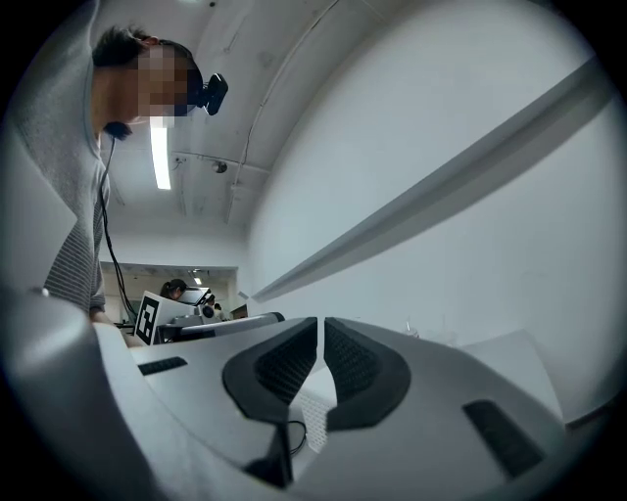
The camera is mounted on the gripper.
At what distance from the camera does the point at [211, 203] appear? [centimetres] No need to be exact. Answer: 274 centimetres from the camera.
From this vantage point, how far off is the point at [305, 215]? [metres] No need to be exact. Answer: The point at [305, 215] sits about 1.23 metres away.
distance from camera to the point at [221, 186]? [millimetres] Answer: I'd say 2451 millimetres.
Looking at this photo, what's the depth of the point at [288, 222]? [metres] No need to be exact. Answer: That's 1.50 metres.
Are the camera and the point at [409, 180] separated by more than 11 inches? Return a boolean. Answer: True
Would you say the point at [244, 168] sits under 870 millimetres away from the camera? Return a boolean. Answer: False
